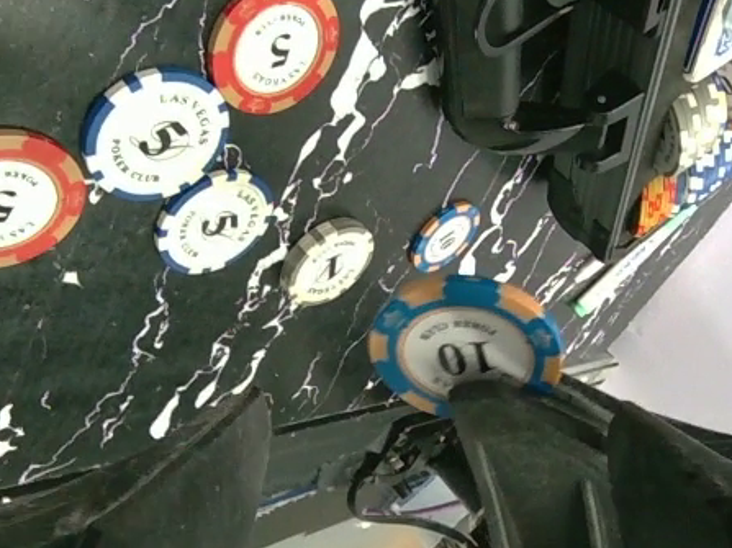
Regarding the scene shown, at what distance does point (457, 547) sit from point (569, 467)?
743mm

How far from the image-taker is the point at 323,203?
10.34 inches

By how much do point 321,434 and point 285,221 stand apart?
0.597 feet

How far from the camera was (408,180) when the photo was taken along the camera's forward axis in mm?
285

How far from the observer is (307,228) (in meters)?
0.27

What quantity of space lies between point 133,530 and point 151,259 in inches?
5.91

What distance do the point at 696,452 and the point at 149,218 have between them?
16.9 cm

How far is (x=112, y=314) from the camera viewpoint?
23.5 cm

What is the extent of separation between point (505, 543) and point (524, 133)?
5.96 inches

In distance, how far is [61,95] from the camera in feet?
0.57

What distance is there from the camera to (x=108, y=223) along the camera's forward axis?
0.21m

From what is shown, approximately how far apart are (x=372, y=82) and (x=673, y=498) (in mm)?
172

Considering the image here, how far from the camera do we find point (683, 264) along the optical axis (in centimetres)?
70.5

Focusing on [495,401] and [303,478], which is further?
[303,478]

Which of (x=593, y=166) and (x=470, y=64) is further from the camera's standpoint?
(x=593, y=166)

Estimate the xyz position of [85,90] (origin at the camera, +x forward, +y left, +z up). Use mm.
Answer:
(178, 66, 43)

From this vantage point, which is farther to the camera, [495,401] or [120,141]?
[120,141]

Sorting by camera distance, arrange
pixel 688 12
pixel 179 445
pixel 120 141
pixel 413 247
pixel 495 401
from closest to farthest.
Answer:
1. pixel 179 445
2. pixel 495 401
3. pixel 120 141
4. pixel 688 12
5. pixel 413 247

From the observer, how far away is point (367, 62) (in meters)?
0.23

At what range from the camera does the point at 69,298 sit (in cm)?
21.9

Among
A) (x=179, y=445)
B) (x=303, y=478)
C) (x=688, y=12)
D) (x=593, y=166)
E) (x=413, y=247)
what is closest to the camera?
(x=179, y=445)

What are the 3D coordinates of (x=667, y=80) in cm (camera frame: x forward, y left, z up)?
(24.3, -10.6, 6.8)

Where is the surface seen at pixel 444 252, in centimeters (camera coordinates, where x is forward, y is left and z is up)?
(33.7, -3.8, 1.0)
